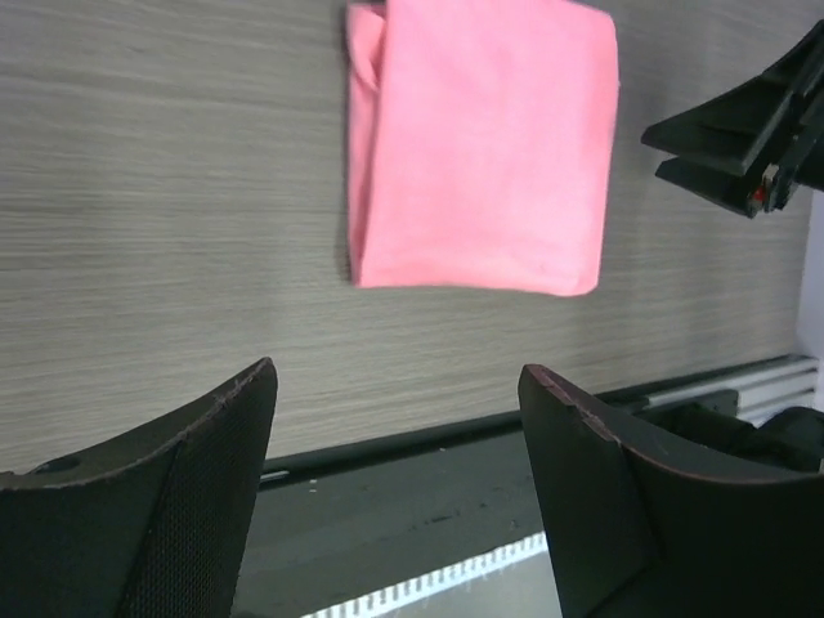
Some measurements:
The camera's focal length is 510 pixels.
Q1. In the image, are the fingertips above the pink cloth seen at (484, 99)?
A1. no

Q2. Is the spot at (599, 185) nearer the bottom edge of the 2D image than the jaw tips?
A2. no

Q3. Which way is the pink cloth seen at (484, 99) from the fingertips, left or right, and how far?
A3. right by 5.6 centimeters

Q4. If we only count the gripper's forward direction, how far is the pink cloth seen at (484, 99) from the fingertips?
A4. approximately 26.1 centimeters

